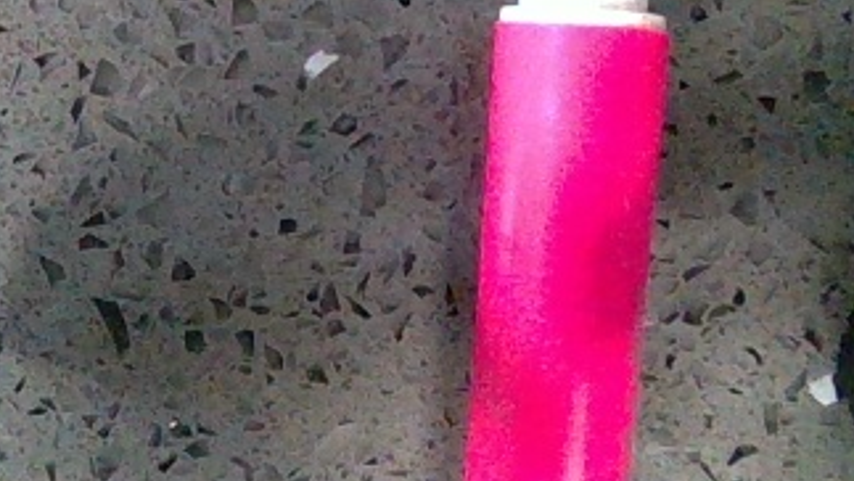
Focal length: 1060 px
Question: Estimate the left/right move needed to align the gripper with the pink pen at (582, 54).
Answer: right by 0.015 m

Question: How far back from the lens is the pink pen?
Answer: 0.089 m

